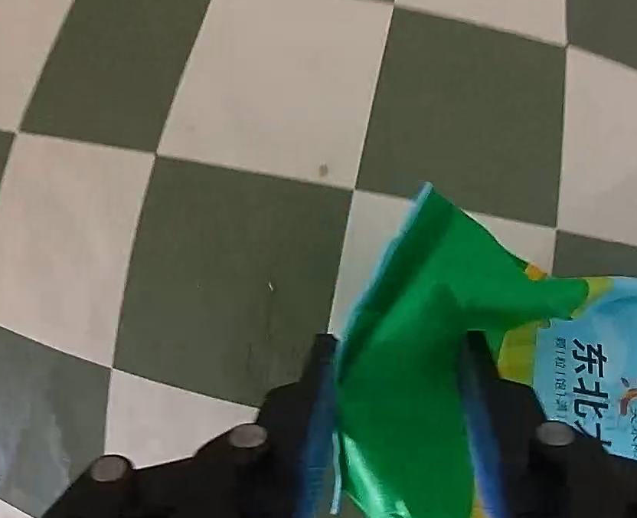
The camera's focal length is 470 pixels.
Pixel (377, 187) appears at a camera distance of 7 inches.
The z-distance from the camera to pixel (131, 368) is 7 inches.
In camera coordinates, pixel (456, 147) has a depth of 7 inches.
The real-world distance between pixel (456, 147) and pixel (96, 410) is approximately 7 inches.
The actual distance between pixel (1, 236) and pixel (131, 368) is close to 4 inches.
